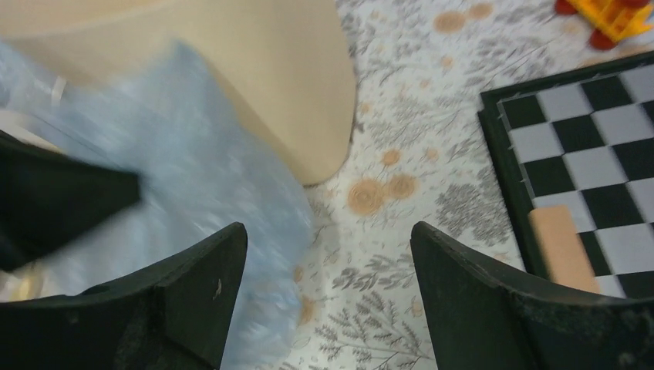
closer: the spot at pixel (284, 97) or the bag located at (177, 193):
The bag located at (177, 193).
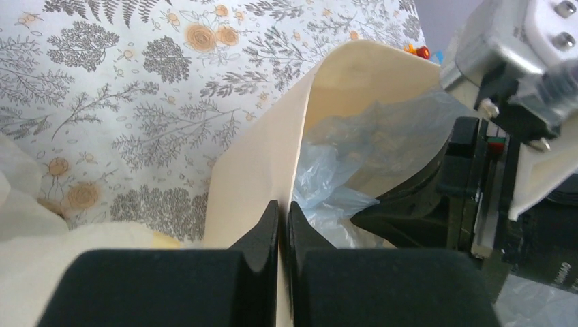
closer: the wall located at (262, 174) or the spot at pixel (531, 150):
The spot at pixel (531, 150).
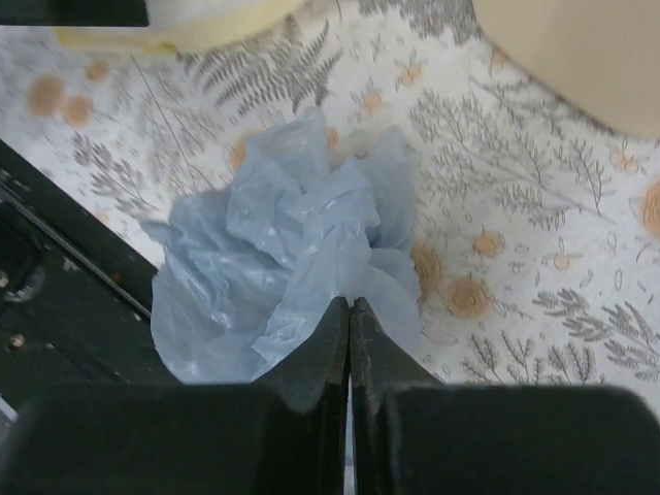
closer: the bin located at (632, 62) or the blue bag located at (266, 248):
The blue bag.
